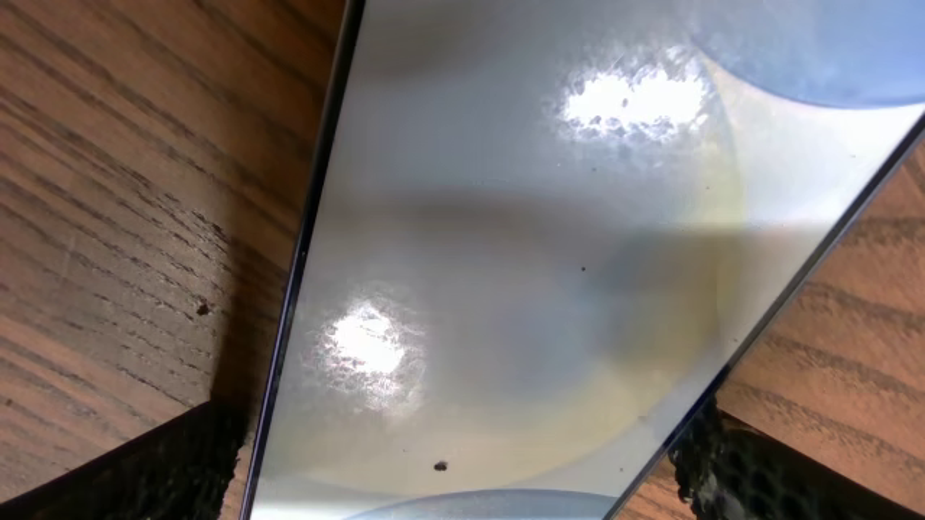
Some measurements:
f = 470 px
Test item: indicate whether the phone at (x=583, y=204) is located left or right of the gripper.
Right.
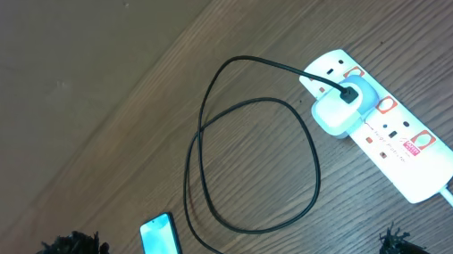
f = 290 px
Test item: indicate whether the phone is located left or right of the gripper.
Left.
